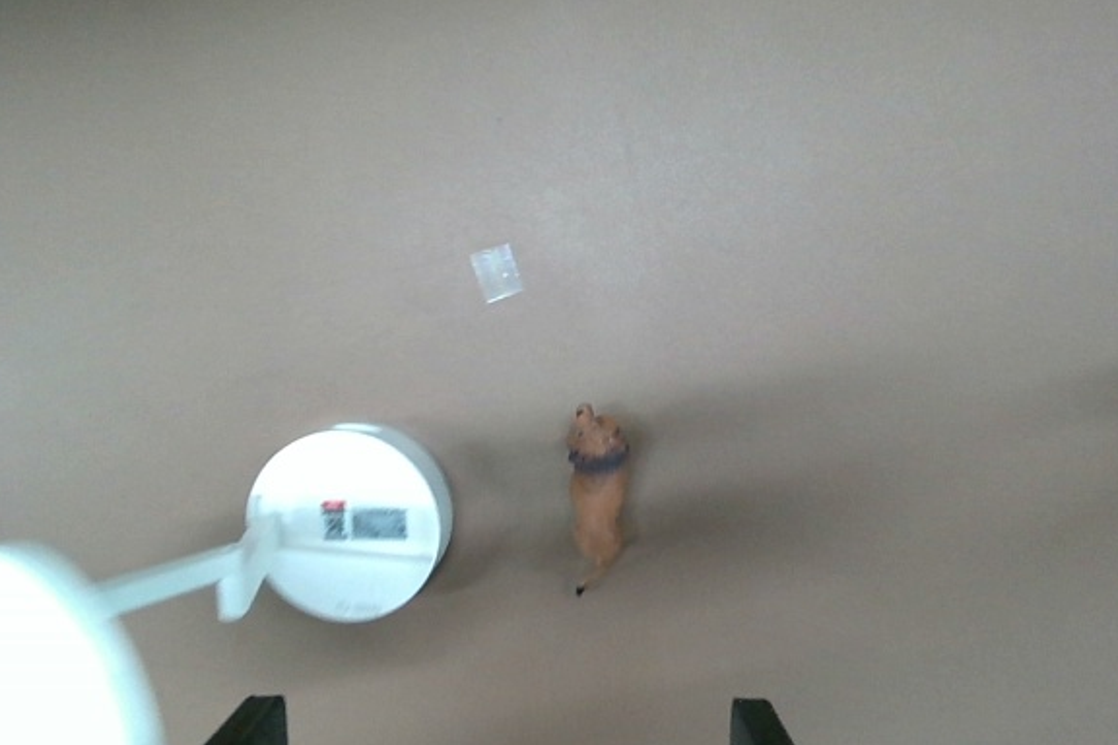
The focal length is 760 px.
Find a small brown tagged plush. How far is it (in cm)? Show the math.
Position in the image: (598, 447)
Edge pixels: (571, 500), (623, 496)
Span in pixels = √((623 - 571)² + (500 - 496)²) = 52 px
Actual span ≈ 2.9 cm
Depth = focal length · actual span / span in pixels = 760 · 2.9 / 52 = 42.4 cm
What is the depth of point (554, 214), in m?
0.436
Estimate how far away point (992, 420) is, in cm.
44.0
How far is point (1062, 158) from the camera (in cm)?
41.2
